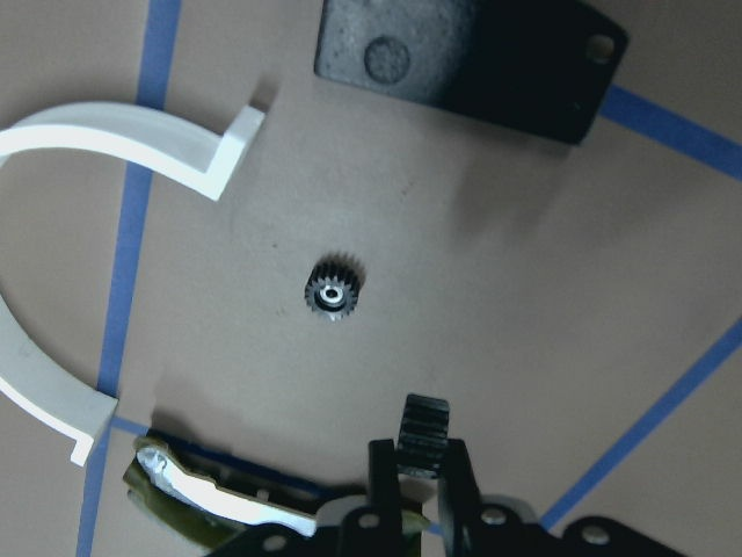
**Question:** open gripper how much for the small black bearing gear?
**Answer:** around 0.013 m

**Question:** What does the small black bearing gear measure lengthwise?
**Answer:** around 0.022 m

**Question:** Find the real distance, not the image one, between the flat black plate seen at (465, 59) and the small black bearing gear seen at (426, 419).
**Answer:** around 0.103 m

